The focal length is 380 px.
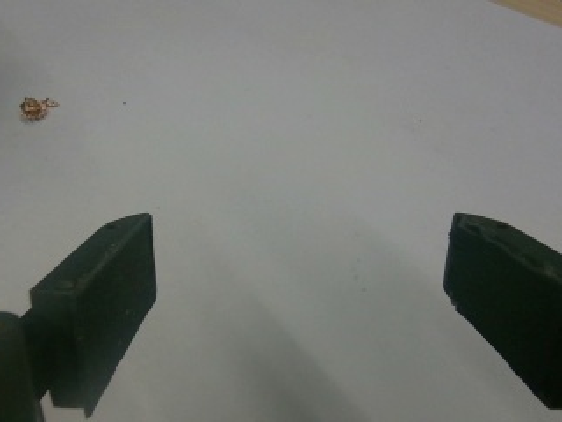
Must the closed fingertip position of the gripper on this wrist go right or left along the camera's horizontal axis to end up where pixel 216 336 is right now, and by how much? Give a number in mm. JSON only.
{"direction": "left", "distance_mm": 30}

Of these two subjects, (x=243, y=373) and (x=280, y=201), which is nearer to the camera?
(x=243, y=373)

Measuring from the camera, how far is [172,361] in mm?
146

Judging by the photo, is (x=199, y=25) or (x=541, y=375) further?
(x=199, y=25)

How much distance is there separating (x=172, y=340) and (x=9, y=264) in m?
0.09

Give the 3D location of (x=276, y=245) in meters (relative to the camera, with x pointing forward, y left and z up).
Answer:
(0.179, 0.002, -0.016)

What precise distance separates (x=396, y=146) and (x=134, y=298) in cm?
17.6

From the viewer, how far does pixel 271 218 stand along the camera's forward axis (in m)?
0.19

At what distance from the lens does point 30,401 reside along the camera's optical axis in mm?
50

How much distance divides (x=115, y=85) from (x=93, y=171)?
78 millimetres

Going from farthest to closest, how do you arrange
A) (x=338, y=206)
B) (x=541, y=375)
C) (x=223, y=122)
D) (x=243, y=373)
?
1. (x=223, y=122)
2. (x=338, y=206)
3. (x=243, y=373)
4. (x=541, y=375)

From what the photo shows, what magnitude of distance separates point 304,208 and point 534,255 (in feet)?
0.40

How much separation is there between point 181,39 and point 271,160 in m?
0.14

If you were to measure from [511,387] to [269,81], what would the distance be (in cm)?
20.9

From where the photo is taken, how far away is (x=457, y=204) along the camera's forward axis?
0.643ft

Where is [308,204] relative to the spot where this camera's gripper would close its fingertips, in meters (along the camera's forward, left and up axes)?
(0.081, -0.010, 0.010)

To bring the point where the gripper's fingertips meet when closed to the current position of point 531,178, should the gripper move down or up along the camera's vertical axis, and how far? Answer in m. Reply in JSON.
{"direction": "up", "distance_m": 0.024}

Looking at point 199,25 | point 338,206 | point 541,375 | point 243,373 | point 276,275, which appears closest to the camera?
point 541,375

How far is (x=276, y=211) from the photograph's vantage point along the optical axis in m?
0.19

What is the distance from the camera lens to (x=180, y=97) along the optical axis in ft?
0.80

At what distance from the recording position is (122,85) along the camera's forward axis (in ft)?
0.82

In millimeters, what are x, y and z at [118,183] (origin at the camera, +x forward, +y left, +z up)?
(199, 86, 14)

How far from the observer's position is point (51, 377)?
0.210 ft

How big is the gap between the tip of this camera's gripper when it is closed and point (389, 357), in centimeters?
7.4

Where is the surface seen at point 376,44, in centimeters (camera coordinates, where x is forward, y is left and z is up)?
(28.4, -7.0, 12.3)

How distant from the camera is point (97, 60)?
26.5 centimetres
